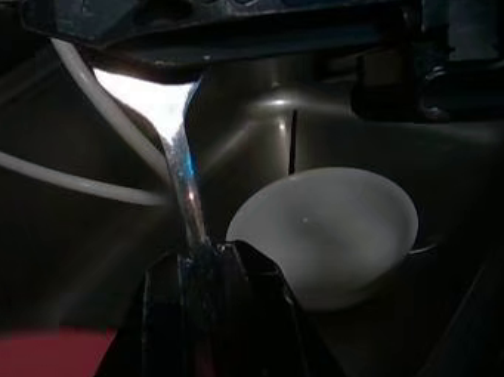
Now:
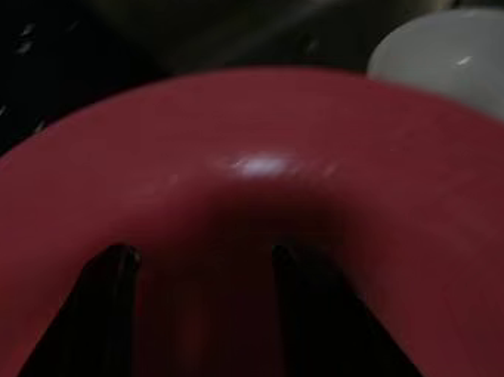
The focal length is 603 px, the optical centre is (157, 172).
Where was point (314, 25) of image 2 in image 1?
[170, 222]
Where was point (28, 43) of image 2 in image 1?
out of view
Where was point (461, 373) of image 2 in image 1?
out of view
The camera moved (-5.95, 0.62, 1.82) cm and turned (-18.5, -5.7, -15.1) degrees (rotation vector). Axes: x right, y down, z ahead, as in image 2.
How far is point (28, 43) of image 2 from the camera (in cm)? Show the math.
Same point in image 1: out of view, so can't triangulate
Depth by eye ≈ 25.9 cm
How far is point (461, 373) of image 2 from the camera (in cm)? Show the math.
Same point in image 1: out of view, so can't triangulate
Depth by eye ≈ 14.2 cm
